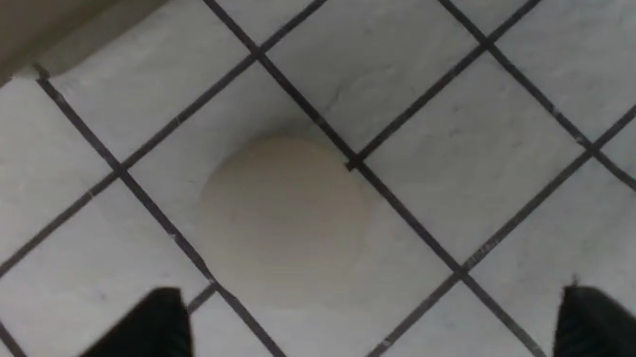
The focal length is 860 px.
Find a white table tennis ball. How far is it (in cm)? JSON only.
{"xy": [283, 211], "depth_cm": 22.1}
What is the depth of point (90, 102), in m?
0.230
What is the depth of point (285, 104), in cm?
23.0
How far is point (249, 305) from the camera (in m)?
0.217
